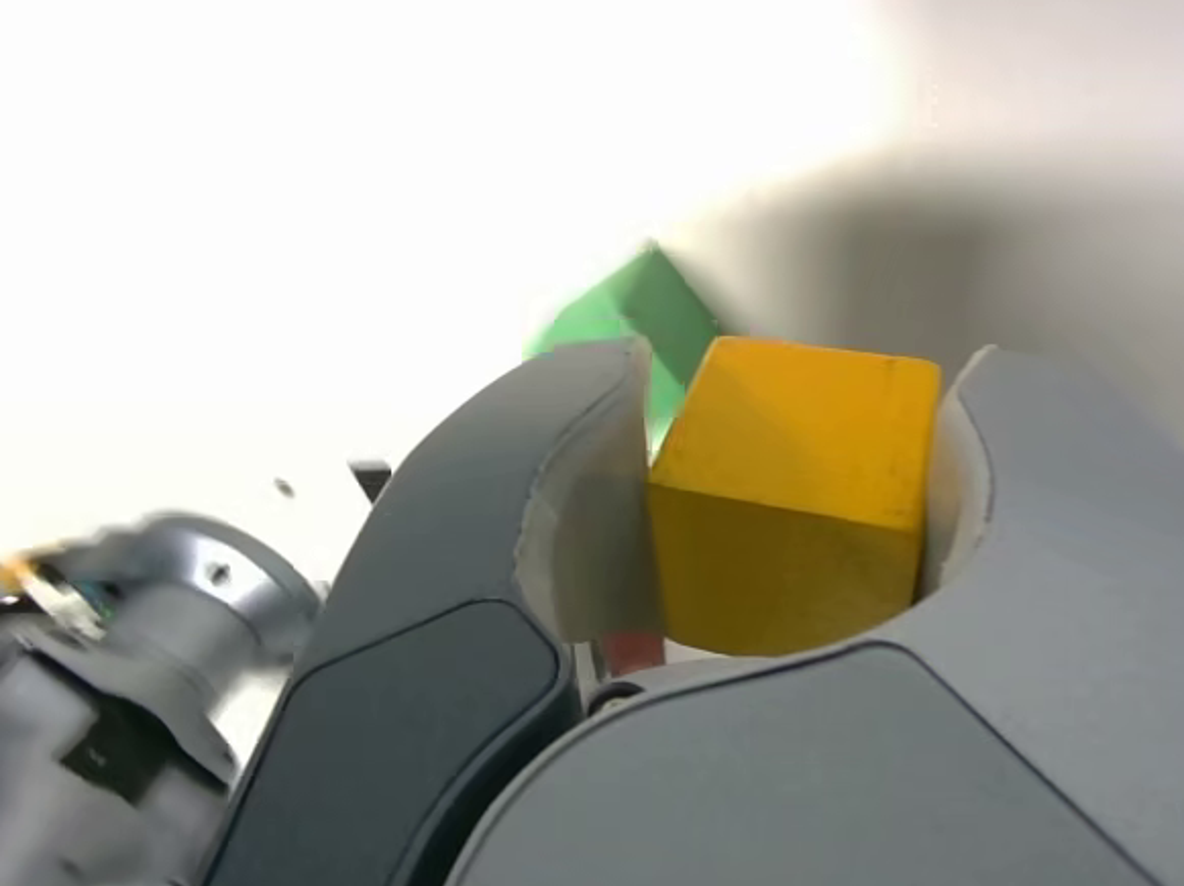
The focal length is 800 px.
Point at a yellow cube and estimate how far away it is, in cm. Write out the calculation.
Position in the image: (785, 479)
Edge pixels: (648, 485), (921, 517)
Size in pixels = sqrt((921 - 648)**2 + (517 - 485)**2) = 275 px
True size ~ 3.5 cm
Distance from the camera = focal length * true size / size in pixels = 800 * 3.5 / 275 = 10.2 cm
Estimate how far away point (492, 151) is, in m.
0.229
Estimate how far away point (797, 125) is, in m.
0.204
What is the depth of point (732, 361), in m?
0.120
